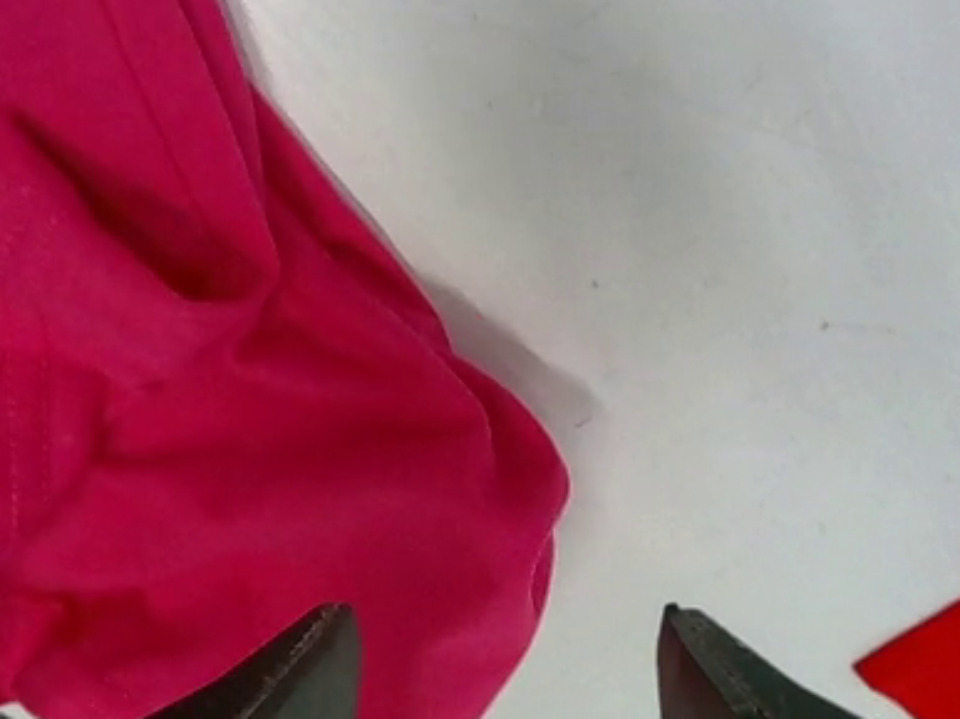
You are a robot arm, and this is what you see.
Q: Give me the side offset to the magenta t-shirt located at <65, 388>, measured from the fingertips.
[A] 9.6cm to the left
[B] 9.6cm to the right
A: [A]
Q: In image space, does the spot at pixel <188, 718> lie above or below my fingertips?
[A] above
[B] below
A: [B]
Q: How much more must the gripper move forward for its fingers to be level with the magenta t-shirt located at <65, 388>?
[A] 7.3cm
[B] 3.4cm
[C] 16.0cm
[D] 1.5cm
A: [A]
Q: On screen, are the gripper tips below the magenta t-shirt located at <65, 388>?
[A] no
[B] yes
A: [B]
